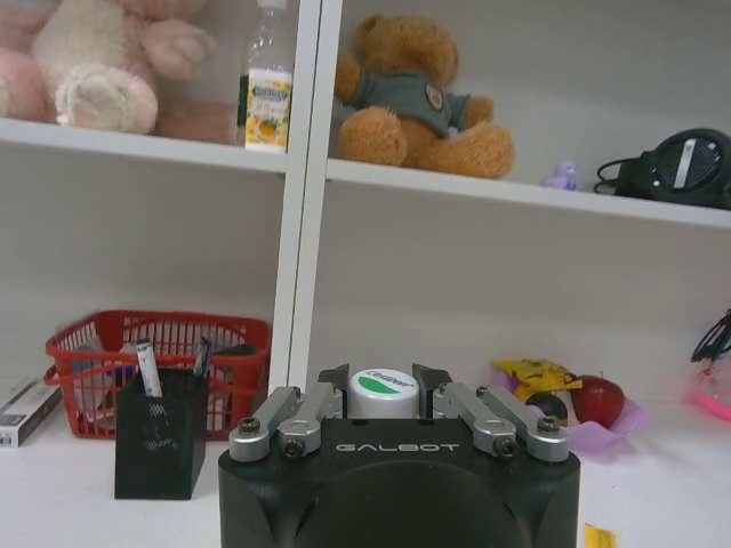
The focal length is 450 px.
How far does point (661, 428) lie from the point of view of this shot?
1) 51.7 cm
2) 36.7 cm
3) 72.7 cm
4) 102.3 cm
3
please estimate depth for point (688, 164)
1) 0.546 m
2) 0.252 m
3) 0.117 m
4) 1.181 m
1
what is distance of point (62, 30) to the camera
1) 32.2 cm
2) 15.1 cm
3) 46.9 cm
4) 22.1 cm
3
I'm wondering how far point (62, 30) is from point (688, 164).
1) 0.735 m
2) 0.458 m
1
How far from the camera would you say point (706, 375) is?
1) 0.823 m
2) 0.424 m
1
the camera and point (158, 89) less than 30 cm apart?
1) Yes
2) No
2
